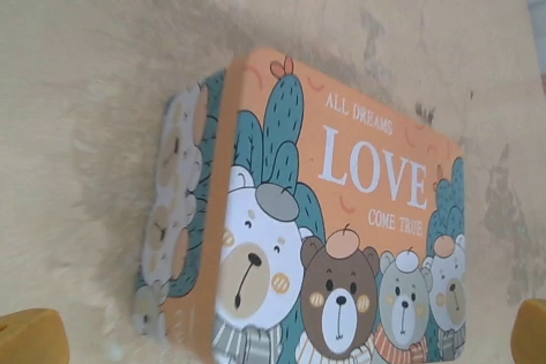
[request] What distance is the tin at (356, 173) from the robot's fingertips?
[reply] 5.0 inches
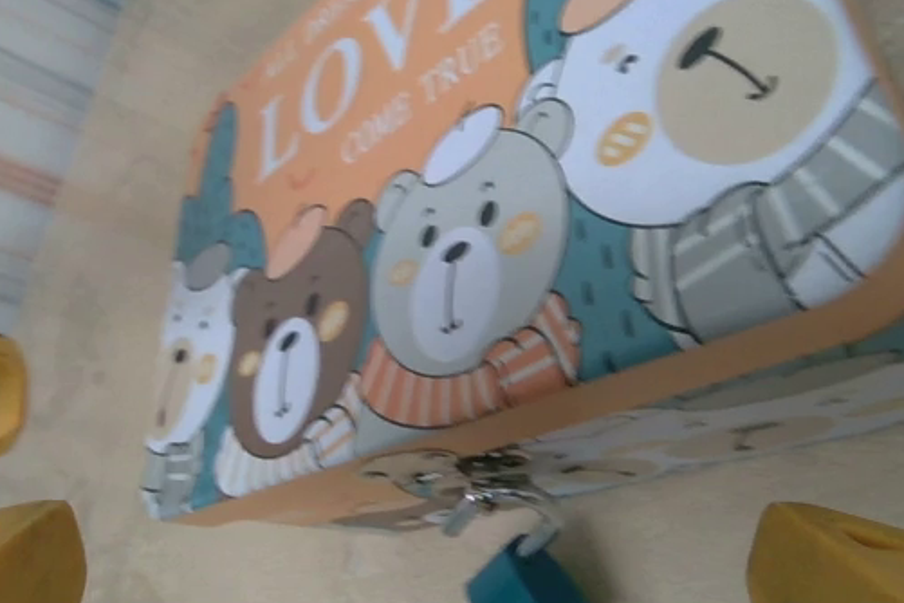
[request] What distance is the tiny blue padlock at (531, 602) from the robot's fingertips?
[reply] 2.7 inches
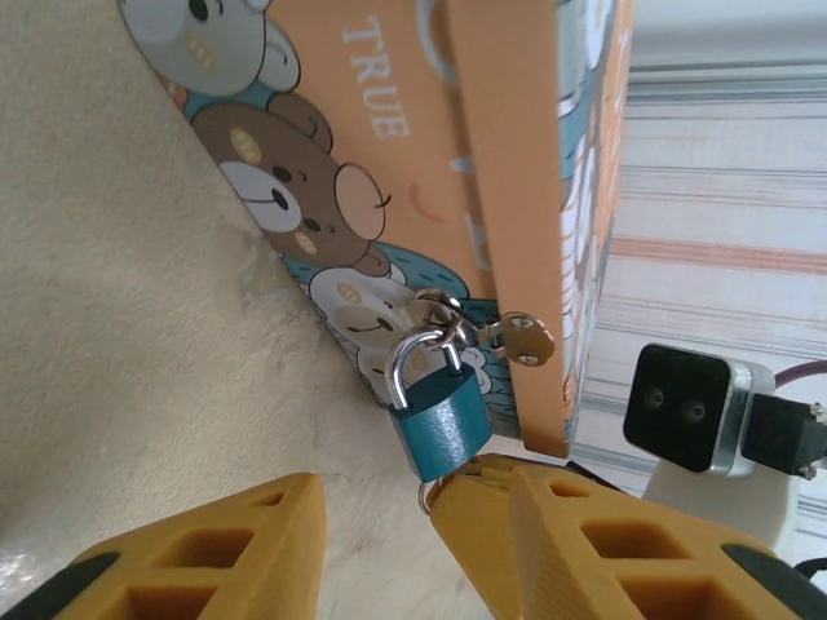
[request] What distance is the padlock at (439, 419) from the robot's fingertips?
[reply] 1.3 inches
